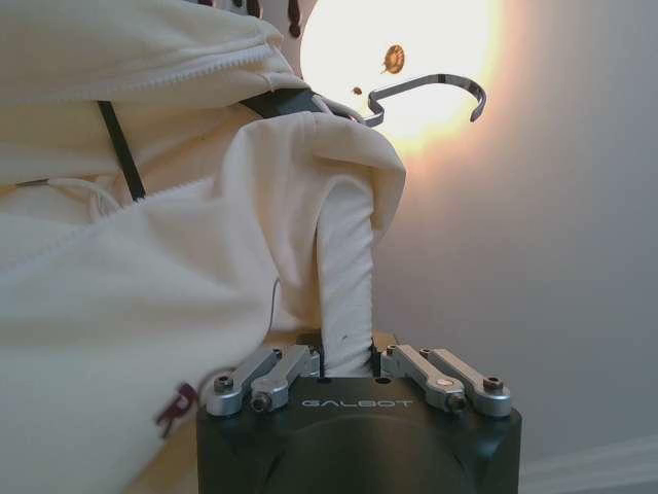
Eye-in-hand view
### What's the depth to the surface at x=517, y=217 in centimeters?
96.1cm.

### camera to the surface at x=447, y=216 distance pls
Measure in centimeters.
103.3cm.

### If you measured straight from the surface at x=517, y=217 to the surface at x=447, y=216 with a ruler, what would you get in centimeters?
16.3cm.

